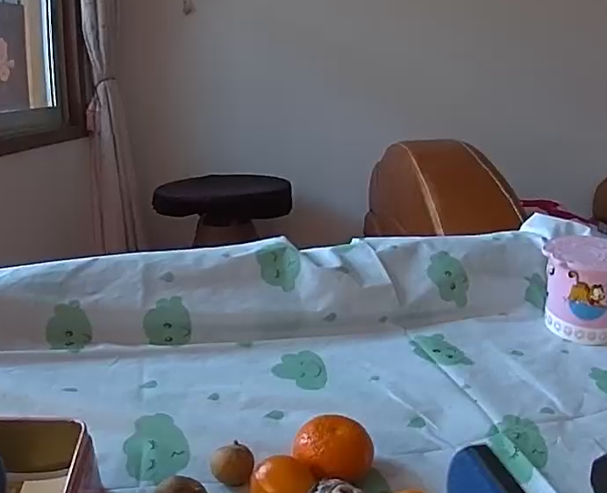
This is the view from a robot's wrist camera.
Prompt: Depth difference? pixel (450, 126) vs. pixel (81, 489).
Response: Around 7.5 ft, I think.

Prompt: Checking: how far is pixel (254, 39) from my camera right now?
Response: 8.0 ft, roughly.

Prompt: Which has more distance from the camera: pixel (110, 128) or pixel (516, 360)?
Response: My answer is pixel (110, 128).

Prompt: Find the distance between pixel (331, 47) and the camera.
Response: It's roughly 8.0 ft from the lens.

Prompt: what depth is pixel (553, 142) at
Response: It's roughly 8.1 ft from the lens.

